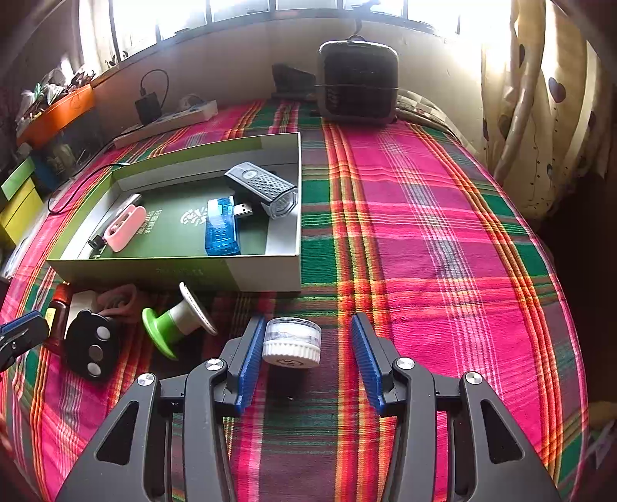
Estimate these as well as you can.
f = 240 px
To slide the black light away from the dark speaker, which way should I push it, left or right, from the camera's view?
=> Left
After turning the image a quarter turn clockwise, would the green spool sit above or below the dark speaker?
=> Above
